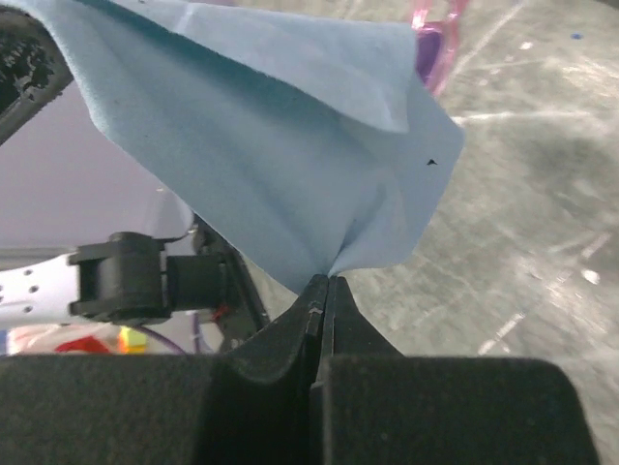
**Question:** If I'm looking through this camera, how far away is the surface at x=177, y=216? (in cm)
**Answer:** 66.9cm

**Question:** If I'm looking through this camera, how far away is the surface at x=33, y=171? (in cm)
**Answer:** 63.3cm

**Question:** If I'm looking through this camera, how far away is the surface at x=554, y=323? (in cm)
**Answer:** 20.3cm

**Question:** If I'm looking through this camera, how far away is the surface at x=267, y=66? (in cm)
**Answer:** 11.0cm

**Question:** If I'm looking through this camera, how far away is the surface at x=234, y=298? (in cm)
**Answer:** 47.7cm

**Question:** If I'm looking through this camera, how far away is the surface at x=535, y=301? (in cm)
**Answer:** 21.1cm

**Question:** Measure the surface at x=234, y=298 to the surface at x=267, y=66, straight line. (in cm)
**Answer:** 39.2cm

